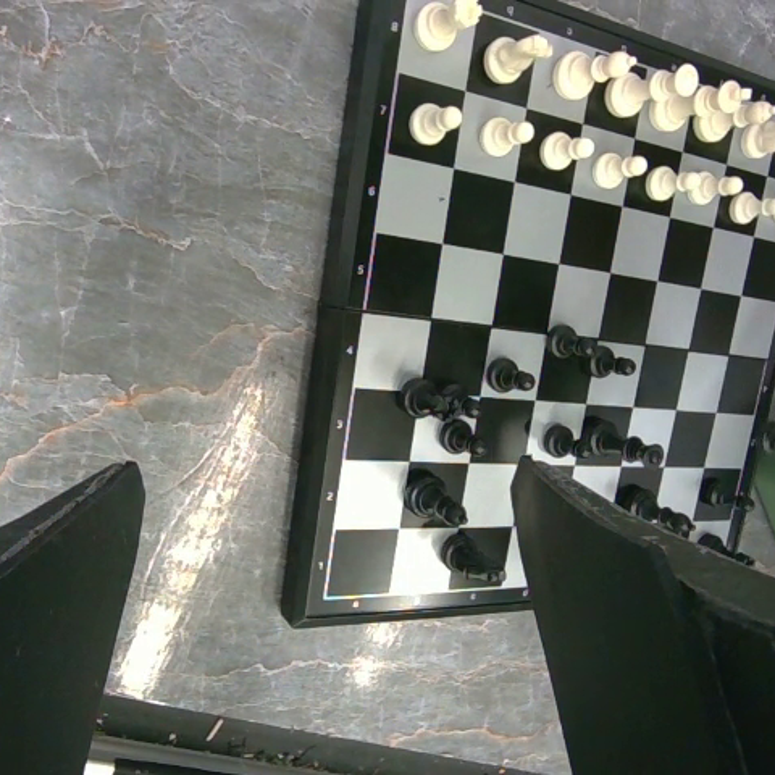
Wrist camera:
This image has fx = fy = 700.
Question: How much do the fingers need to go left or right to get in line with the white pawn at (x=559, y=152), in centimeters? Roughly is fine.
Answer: Should be 10 cm right.

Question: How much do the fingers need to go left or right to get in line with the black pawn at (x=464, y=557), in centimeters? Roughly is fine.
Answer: Should be 6 cm right.

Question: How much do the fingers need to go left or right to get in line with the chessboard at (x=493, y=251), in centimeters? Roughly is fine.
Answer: Should be 7 cm right.

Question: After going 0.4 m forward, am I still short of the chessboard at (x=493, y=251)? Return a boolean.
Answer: False

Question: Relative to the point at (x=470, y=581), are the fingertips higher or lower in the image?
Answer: In the image, the fingertips appear higher than the point at (x=470, y=581).

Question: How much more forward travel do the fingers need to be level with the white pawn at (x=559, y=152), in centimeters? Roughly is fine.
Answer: About 20 cm, forward only.

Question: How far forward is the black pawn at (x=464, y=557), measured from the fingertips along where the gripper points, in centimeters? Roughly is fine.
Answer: Still 7 cm.

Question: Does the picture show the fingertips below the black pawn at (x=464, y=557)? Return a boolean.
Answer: False.

